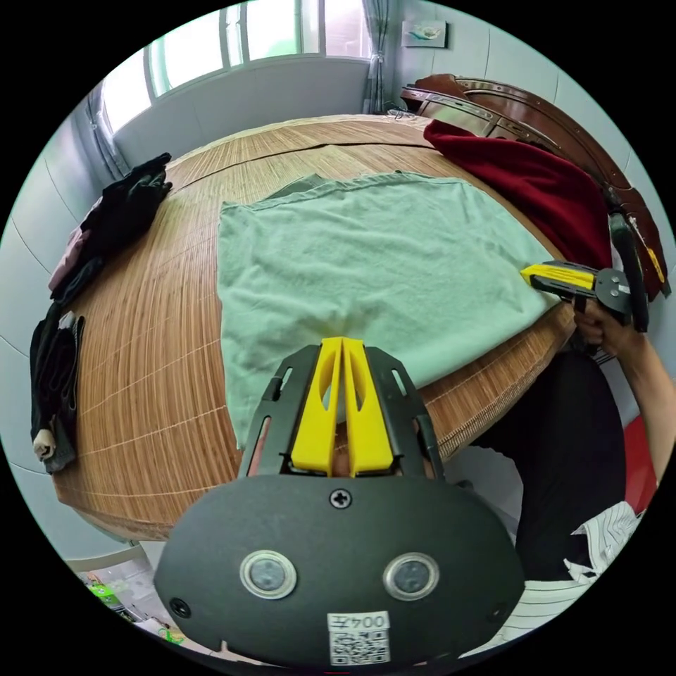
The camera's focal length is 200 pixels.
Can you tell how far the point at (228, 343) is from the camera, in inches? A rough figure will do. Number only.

8

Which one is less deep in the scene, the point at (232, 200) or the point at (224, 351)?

point at (224, 351)

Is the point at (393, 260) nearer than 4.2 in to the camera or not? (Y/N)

N

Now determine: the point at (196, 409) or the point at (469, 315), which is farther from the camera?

point at (469, 315)

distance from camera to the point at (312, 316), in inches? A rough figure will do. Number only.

8

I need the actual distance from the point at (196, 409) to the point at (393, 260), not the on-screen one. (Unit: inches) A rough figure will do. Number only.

12

